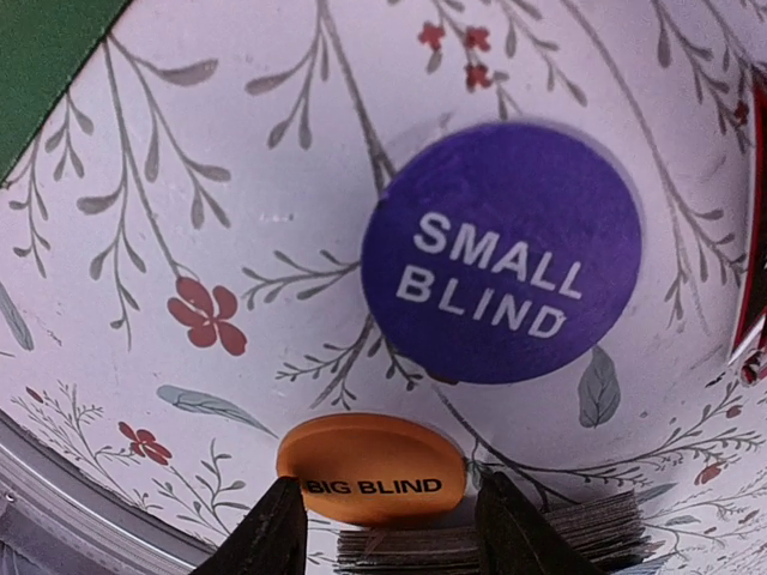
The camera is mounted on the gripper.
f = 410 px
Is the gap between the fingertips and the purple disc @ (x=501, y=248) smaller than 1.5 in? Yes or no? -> No
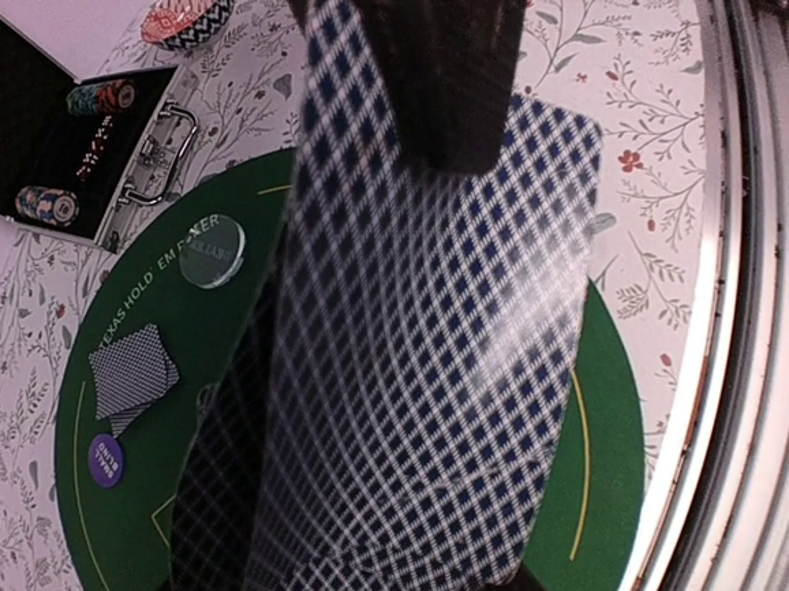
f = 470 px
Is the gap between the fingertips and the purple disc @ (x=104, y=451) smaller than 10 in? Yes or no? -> No
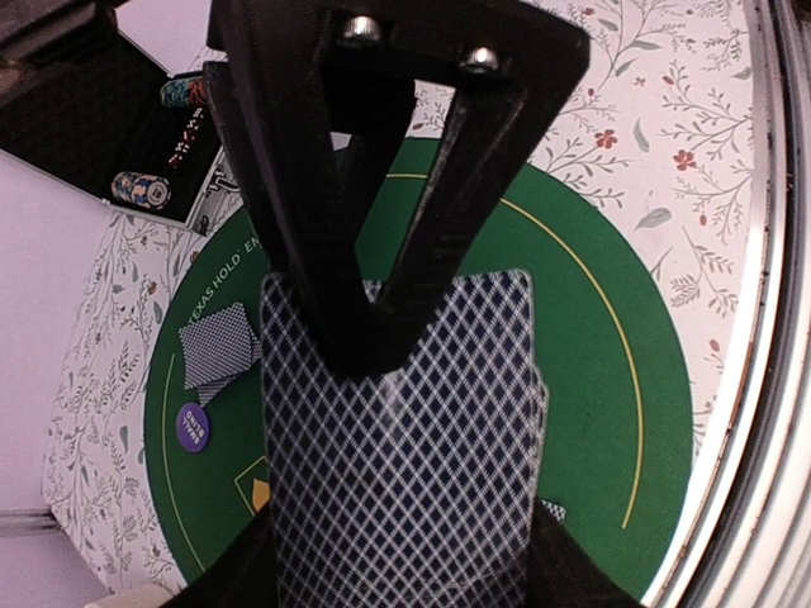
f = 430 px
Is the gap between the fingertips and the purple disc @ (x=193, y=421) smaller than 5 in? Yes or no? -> No
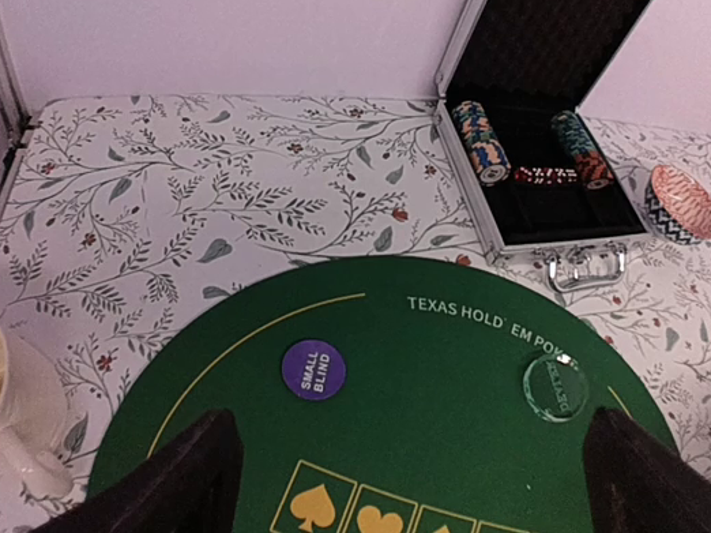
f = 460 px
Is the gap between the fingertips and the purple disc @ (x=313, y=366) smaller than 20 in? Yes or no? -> Yes
